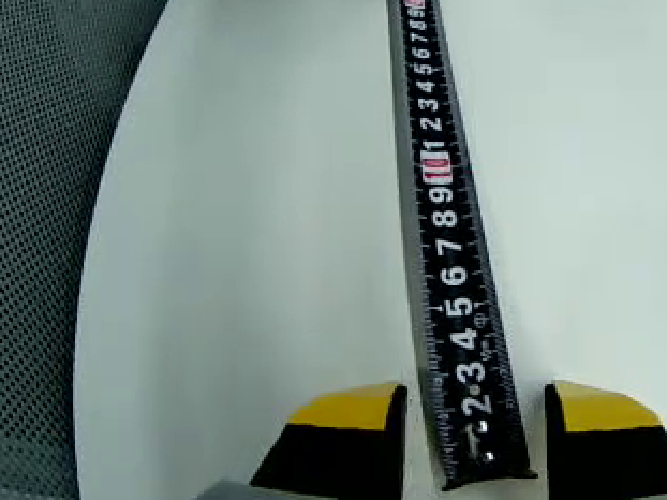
Depth of the spot at pixel 149,380 from the viewer?
6.5 inches

Determine whether the spot at pixel 112,209 or the spot at pixel 436,106 is closer to the camera.
the spot at pixel 436,106

Measure the straight-line distance from the spot at pixel 436,106 to the spot at pixel 635,39.
4.2 inches

